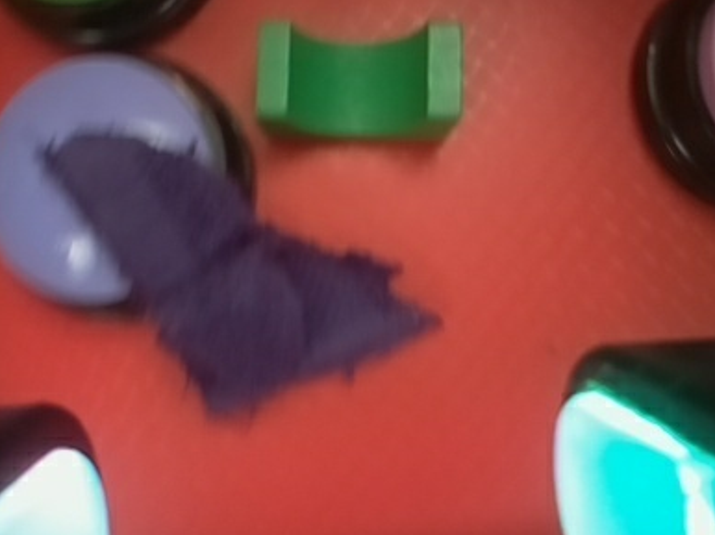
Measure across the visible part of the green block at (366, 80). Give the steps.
Real span ~ 6.1 cm
Edges: (256, 80), (464, 80)
Span in the image = 464 - 256 = 208 px
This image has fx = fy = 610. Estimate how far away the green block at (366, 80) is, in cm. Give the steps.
Distance from the camera = focal length * real span / span in the image = 610 * 6.1 / 208 = 17.9 cm
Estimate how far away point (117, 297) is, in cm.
17.4
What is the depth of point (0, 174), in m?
0.17
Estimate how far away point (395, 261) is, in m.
0.20
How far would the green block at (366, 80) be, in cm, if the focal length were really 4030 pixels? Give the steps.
Distance from the camera = focal length * real span / span in the image = 4030 * 6.1 / 208 = 118.2 cm
